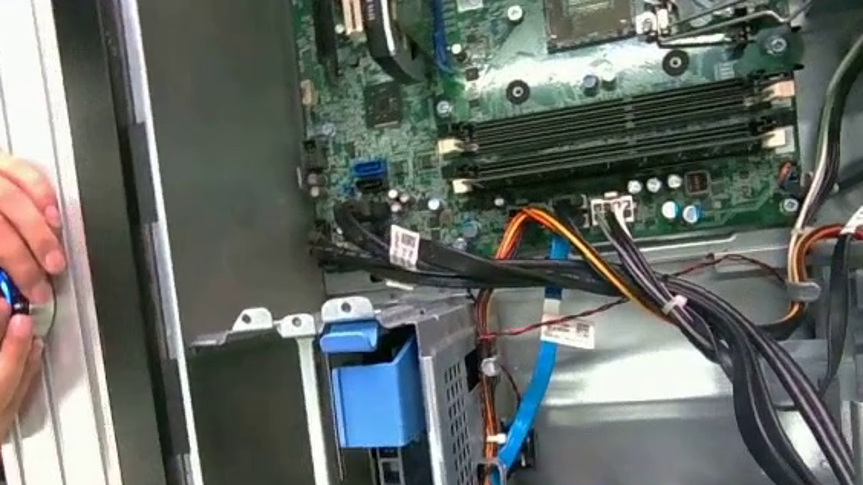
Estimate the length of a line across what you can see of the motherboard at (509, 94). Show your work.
True span ≈ 24.0 cm
Endpoints: (302, 94), (793, 94)
Apparent span = 793 - 302 = 491 px
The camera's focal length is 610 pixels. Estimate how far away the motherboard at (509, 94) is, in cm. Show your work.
Depth = focal length · true span / apparent span = 610 · 24.0 / 491 = 29.8 cm
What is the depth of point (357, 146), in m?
0.333
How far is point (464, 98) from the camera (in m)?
0.315
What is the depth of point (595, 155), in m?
0.291
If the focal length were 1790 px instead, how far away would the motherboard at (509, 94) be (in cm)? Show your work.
Depth = focal length · true span / apparent span = 1790 · 24.0 / 491 = 87.5 cm
